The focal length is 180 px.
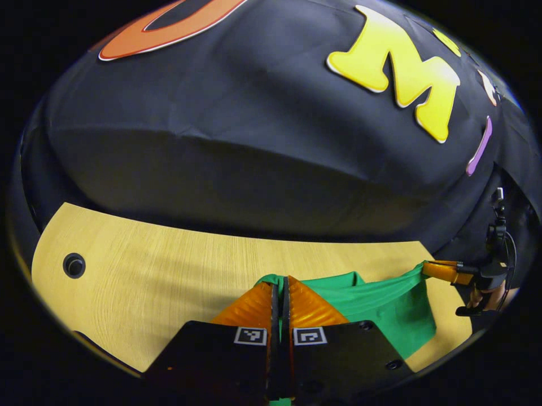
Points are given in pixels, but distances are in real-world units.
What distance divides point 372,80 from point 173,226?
0.414 m

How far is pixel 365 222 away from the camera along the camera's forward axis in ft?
1.175

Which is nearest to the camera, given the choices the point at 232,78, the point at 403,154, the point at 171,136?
the point at 232,78

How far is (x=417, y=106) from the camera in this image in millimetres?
195

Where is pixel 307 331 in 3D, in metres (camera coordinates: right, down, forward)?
(0.015, 0.065, 0.059)

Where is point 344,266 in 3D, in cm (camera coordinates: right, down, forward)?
(14.0, 13.8, 30.6)

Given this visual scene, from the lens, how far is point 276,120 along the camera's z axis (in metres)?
0.199

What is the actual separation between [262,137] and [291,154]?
0.153 feet

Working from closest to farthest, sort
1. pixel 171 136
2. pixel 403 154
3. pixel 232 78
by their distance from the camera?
pixel 232 78, pixel 171 136, pixel 403 154

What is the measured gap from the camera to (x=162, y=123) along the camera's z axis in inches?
6.76

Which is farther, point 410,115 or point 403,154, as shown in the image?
point 403,154

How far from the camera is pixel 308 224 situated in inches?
12.99

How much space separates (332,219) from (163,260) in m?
0.306

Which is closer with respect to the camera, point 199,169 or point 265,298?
point 265,298

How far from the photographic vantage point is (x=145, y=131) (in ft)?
0.561

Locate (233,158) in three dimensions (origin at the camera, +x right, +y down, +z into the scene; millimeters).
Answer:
(-49, -64, 222)

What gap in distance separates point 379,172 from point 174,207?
0.347 meters

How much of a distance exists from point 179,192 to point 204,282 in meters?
0.148

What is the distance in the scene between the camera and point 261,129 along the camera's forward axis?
20.4 cm

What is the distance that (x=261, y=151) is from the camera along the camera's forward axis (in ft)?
0.728

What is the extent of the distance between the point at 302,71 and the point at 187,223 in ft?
1.008

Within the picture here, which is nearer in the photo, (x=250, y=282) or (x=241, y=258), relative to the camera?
(x=250, y=282)

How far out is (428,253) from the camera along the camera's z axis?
0.418m
